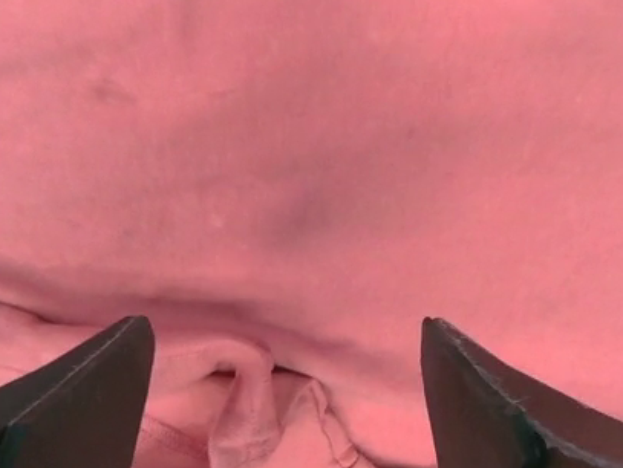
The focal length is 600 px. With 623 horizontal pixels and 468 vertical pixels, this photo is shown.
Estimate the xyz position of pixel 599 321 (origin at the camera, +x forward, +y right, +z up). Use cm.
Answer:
(21.3, 10.4, -3.2)

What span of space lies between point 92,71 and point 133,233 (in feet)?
0.179

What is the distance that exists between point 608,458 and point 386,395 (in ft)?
0.543

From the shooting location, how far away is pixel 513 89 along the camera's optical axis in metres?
0.183

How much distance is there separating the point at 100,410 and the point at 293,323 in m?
0.110

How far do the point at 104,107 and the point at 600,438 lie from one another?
0.547 feet

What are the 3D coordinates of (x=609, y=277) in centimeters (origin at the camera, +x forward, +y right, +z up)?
(20.7, 10.4, -1.5)

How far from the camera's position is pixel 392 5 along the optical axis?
0.176 meters

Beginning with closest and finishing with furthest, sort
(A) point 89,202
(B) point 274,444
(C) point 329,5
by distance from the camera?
(C) point 329,5
(A) point 89,202
(B) point 274,444

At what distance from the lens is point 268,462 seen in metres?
0.241

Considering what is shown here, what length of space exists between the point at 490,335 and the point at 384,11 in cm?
11.9

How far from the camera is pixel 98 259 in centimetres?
20.9

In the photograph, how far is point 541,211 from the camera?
0.198 m

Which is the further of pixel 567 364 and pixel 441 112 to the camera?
pixel 567 364

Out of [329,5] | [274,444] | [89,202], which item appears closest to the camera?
[329,5]

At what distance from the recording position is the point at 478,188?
196 mm

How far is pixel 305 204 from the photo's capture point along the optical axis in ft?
0.654

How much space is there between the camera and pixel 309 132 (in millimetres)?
190

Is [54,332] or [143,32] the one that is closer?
[143,32]

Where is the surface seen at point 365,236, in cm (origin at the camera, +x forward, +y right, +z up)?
(20.3, 1.8, -0.1)

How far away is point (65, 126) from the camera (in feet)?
0.629

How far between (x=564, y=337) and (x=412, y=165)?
3.43 inches

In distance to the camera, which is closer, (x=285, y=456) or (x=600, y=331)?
(x=600, y=331)
